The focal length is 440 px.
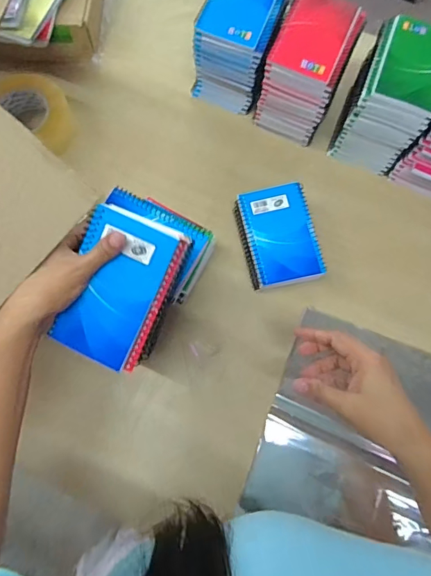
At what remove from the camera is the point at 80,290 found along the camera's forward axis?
393 millimetres

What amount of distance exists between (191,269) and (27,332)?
203 millimetres

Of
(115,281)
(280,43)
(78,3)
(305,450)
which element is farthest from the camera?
(78,3)

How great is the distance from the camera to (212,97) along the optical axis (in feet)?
2.25

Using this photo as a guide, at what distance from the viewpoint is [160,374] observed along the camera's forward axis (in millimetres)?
610

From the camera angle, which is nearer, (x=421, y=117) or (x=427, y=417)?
(x=421, y=117)

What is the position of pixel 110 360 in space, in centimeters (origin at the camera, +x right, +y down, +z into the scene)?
(-9.4, 6.2, 40.6)

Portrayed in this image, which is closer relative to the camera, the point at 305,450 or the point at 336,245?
the point at 305,450

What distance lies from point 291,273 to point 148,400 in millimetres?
252

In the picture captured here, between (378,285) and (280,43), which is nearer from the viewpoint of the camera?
(280,43)

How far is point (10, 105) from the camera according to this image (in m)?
0.66

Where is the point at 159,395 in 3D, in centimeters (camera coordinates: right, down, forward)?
(-7.5, 13.7, 60.8)

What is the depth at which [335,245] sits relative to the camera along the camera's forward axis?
2.177ft

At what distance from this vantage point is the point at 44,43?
2.077 feet

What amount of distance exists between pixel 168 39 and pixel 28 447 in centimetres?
67.3

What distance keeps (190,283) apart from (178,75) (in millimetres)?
402

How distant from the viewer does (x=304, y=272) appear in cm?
58.2

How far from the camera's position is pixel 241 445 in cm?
60.1

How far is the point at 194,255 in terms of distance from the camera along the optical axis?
51.6 cm

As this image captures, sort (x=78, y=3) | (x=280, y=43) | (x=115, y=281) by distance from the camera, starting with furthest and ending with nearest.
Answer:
(x=78, y=3)
(x=280, y=43)
(x=115, y=281)

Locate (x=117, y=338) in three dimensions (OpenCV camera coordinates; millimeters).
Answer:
(-88, 42, 404)

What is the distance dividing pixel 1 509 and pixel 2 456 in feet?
0.13

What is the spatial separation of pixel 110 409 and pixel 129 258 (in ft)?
0.89
